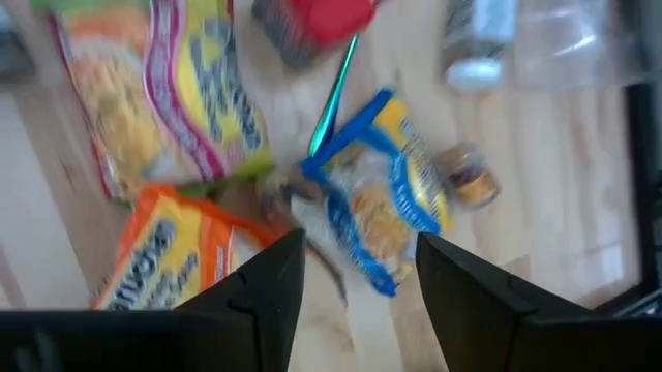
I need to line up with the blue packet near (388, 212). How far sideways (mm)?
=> 32 millimeters right.
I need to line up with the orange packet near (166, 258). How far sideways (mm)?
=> 116 millimeters left.
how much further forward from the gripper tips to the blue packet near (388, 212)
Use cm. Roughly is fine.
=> ~14 centimeters.
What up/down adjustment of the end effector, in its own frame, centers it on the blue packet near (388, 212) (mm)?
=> 51 millimeters down.
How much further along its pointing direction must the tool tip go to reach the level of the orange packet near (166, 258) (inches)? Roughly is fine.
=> ~3 inches.
